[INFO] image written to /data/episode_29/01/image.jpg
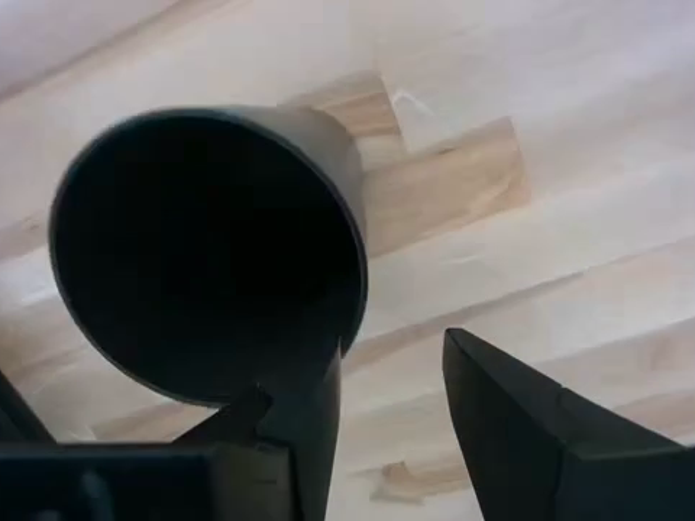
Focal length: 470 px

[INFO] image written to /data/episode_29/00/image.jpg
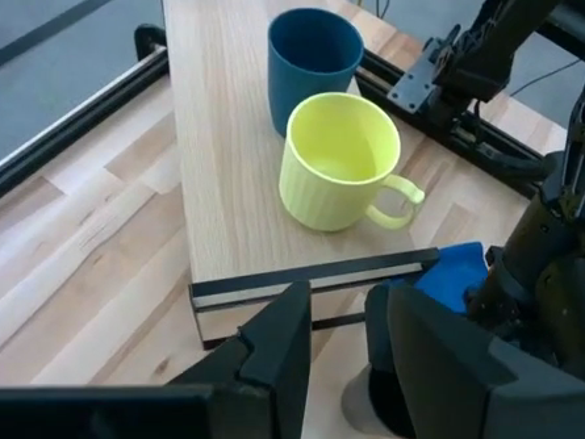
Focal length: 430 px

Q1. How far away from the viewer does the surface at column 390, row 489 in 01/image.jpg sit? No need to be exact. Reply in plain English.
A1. 31 cm from the camera.

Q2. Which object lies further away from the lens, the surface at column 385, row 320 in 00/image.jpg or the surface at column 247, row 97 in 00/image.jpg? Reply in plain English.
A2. The surface at column 247, row 97 in 00/image.jpg is the farther one.

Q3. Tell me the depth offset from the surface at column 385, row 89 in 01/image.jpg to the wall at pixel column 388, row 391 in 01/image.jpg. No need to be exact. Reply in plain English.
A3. 6 cm, approximately.

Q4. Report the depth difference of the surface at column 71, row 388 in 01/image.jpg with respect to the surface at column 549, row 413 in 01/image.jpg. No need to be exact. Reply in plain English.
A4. Around 23 cm deeper.

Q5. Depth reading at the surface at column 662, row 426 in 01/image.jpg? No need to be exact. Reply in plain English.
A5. The surface at column 662, row 426 in 01/image.jpg sits about 27 cm away.

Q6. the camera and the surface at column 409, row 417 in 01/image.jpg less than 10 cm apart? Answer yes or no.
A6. No.

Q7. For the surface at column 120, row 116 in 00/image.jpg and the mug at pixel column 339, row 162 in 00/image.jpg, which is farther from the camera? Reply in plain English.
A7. That would be the surface at column 120, row 116 in 00/image.jpg.

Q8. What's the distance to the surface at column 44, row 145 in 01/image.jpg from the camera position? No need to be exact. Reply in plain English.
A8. Maybe 24 cm.

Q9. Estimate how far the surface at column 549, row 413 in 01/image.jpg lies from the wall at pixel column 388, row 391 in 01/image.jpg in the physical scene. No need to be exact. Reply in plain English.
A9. Somewhere around 22 cm.

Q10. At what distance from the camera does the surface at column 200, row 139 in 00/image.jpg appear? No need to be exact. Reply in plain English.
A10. Close to 41 cm.

